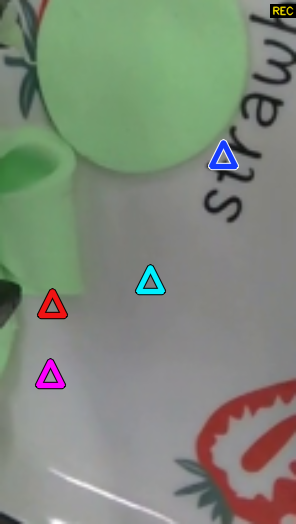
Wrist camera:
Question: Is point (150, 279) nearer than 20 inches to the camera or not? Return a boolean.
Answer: True

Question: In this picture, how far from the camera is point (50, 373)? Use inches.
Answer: 8.6 inches.

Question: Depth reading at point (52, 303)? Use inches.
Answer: 8.3 inches.

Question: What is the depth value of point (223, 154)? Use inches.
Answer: 7.3 inches.

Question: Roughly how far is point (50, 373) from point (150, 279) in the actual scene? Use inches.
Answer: 1.9 inches.

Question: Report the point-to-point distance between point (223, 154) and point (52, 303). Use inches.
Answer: 2.9 inches.

